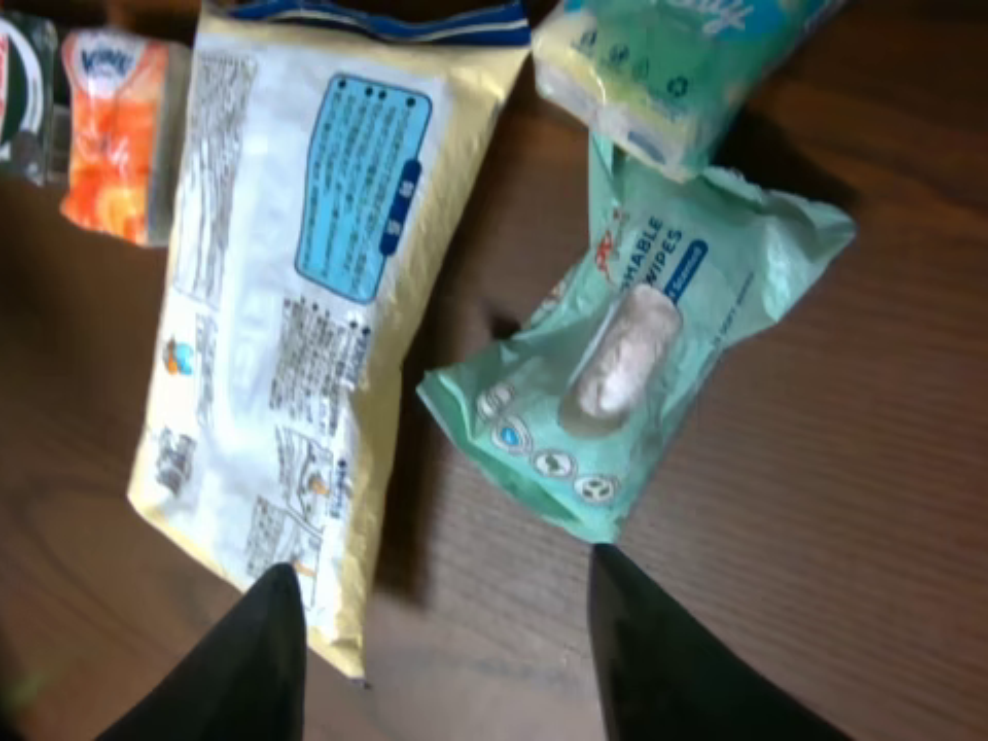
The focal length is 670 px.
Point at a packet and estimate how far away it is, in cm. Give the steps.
Location: (562, 404)
Opposite edges: (491, 480), (734, 173)
Span in the image = sqrt((734 - 491)^2 + (480 - 173)^2) = 392 px
True span ≈ 11.1 cm
Depth = focal length * true span / span in the image = 670 * 11.1 / 392 = 19.0 cm
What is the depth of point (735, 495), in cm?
21.0
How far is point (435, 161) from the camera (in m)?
0.179
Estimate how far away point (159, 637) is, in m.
0.325
